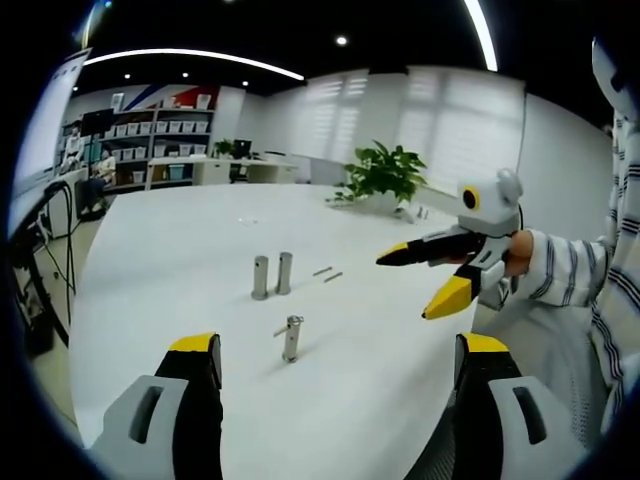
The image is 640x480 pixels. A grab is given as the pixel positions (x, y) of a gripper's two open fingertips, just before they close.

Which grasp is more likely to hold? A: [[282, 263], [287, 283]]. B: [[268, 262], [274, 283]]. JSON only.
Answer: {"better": "A", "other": "slips"}

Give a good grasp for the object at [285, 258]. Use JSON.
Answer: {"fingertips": [[271, 264], [298, 281]]}

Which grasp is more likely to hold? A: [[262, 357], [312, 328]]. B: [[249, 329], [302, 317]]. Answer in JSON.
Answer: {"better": "A", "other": "misses"}

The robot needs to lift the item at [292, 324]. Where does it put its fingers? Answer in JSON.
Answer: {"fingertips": [[276, 322], [304, 361]]}

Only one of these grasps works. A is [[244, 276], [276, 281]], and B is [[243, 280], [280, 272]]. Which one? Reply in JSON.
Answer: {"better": "A", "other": "blocked"}

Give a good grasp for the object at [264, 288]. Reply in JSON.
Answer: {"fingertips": [[249, 276], [271, 278]]}

